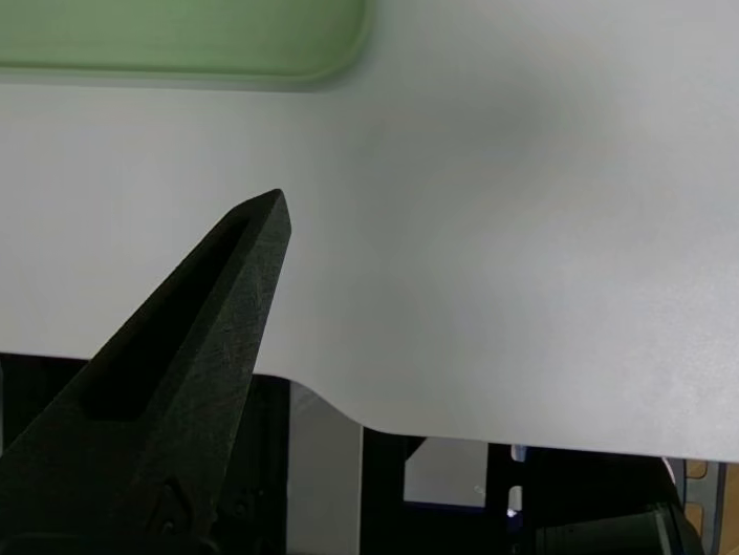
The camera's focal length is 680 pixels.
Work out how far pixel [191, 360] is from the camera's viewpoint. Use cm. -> 9
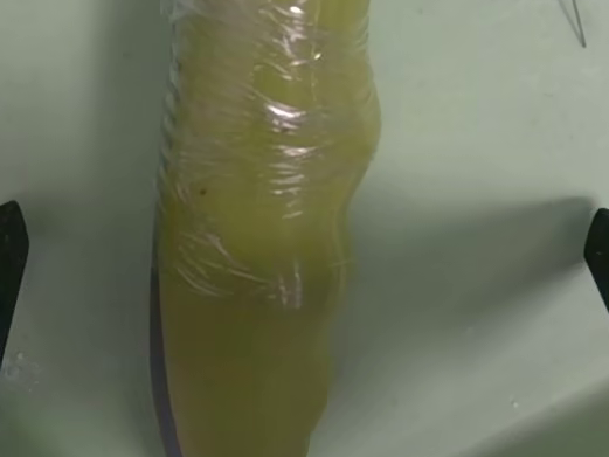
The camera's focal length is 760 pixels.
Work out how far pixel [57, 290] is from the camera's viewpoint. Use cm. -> 13
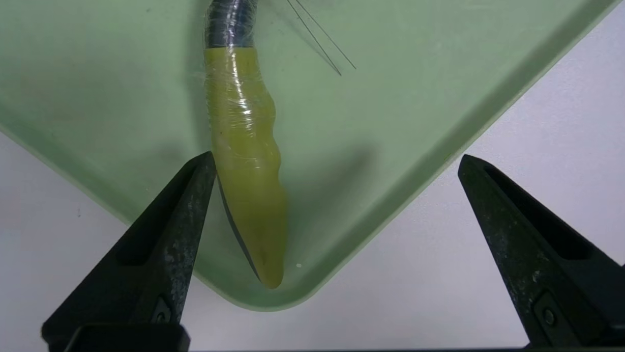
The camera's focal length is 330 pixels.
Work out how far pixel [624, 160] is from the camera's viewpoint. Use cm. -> 18
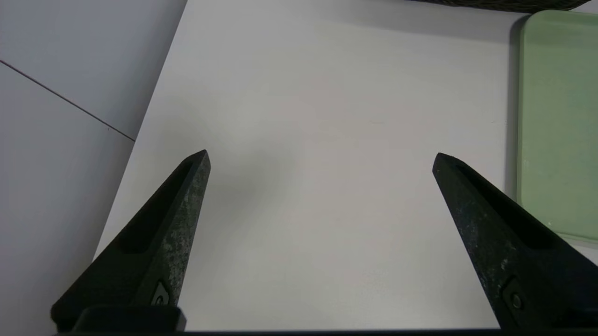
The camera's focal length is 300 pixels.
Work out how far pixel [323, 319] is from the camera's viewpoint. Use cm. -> 29
